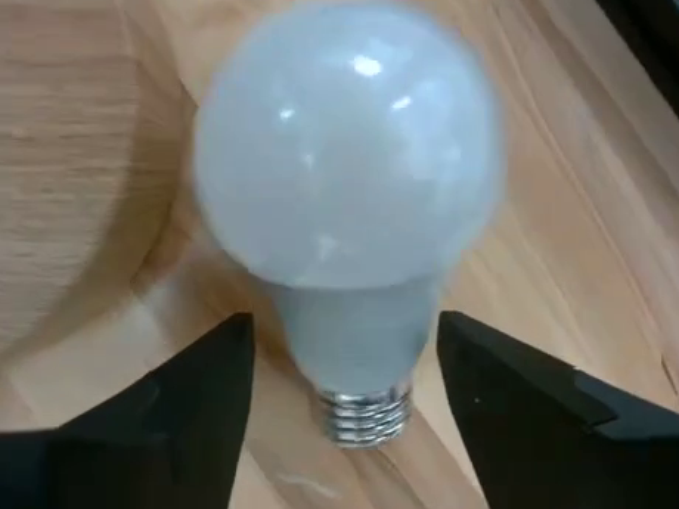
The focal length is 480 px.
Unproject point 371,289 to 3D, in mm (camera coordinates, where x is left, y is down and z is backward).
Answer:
(-6, 7, -103)

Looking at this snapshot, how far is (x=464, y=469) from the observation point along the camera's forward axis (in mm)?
134

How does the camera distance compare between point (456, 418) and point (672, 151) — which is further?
point (672, 151)

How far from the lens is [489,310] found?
0.135m

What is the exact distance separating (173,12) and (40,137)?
0.180 ft

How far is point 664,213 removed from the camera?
136 mm

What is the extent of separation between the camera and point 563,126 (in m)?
0.136

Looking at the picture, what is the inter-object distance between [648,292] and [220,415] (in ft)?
0.401

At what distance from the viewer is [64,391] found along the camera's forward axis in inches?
5.04

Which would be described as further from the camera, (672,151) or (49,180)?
(672,151)

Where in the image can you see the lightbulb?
(350, 210)

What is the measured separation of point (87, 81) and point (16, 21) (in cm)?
2.0

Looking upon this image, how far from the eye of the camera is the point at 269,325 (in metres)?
0.129

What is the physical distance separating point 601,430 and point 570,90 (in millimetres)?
104

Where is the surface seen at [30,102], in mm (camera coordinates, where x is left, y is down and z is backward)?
(68, -34, -102)

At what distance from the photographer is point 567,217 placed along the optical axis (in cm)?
13.6

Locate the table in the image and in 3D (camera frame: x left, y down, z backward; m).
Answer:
(540, 285), at (-0.055, 0.009, -0.136)

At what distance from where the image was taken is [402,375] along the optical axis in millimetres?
115
